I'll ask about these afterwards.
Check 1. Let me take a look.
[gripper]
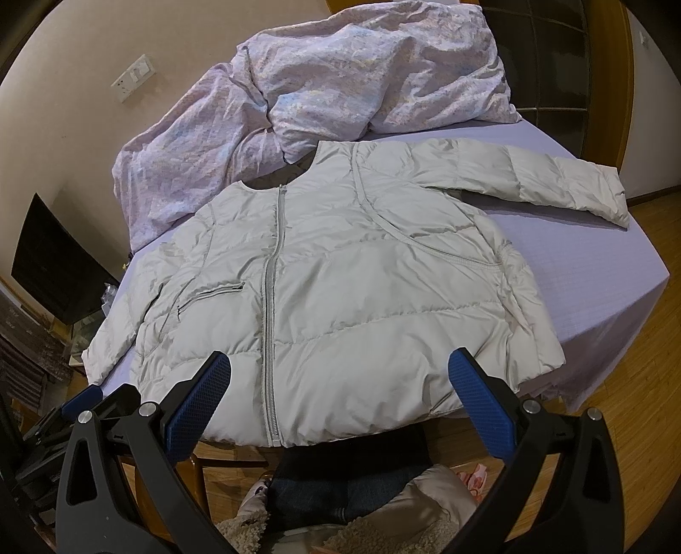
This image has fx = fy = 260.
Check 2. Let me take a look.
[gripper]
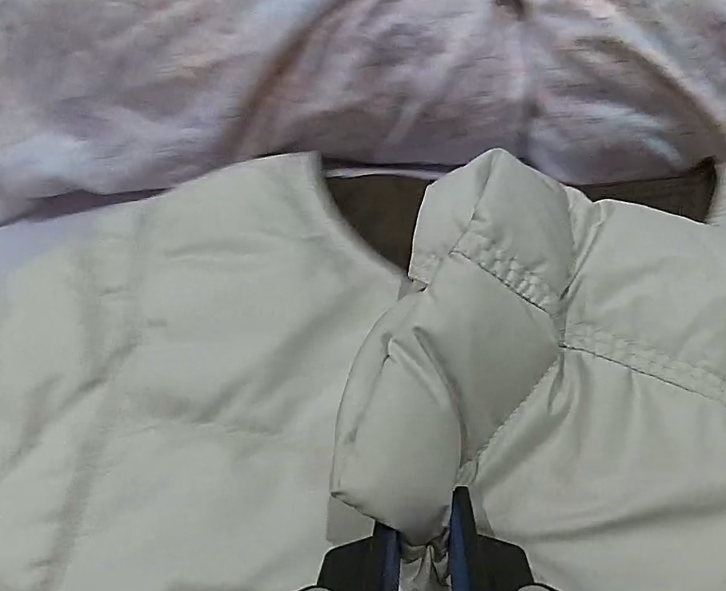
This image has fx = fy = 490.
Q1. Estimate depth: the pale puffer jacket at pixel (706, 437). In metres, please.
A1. 0.125 m.

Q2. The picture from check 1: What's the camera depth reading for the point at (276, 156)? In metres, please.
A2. 0.563 m.

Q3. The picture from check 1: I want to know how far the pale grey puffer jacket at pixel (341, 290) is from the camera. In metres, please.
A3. 0.273 m.

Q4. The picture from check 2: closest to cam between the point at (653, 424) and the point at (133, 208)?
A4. The point at (653, 424).

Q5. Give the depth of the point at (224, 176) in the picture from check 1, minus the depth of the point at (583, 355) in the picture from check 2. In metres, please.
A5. 0.411 m.

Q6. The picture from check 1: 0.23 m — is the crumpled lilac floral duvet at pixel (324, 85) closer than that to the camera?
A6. No.

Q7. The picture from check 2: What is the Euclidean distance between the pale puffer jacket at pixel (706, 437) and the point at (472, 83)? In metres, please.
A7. 0.202 m.

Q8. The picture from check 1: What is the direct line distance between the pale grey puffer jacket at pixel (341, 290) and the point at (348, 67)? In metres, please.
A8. 0.472 m.

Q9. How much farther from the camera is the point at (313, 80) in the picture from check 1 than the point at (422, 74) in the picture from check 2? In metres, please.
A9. 0.221 m.

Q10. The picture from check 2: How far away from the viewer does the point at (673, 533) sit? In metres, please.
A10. 0.108 m.

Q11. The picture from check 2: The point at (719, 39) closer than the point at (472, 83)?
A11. Yes.

